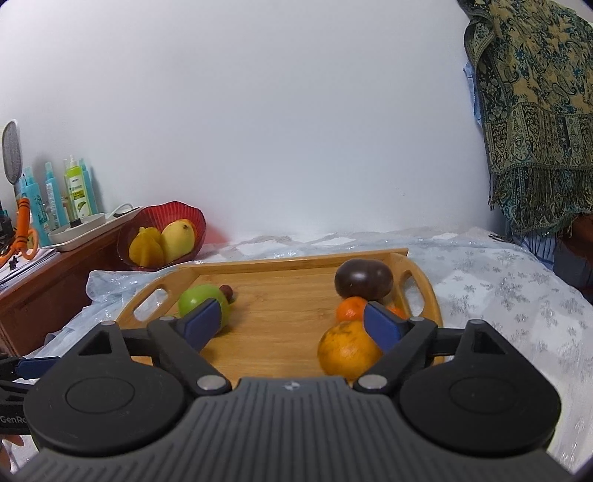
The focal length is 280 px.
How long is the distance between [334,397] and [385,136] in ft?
2.061

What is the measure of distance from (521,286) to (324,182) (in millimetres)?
477

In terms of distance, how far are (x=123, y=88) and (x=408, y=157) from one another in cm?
80.8

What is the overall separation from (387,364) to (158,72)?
0.812 meters

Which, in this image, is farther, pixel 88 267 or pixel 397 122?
pixel 397 122

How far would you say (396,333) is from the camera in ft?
0.320

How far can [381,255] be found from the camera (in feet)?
1.295

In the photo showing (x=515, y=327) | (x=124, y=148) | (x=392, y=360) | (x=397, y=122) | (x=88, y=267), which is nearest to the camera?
(x=392, y=360)

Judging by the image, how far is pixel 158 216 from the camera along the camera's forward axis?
643 millimetres

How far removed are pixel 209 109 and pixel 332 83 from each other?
30.3 cm

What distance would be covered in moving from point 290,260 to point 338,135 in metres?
0.338

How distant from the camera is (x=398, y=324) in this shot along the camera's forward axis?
0.099 meters

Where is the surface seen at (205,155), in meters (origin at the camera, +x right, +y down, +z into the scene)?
(-0.224, -0.208, 0.656)

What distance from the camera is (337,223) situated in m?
0.671

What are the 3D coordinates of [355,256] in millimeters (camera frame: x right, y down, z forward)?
(91, 29, 401)

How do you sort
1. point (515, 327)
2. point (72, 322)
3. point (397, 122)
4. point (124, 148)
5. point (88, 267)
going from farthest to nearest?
point (124, 148) → point (397, 122) → point (88, 267) → point (72, 322) → point (515, 327)

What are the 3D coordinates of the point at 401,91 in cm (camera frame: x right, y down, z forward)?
(25.0, -33.7, 53.9)

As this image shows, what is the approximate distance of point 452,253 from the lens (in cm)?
41.6

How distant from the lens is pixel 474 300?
0.277 metres

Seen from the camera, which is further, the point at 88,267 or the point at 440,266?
the point at 88,267

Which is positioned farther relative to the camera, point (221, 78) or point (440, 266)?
point (221, 78)

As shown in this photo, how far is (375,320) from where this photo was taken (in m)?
0.120

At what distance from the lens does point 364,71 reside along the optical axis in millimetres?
537
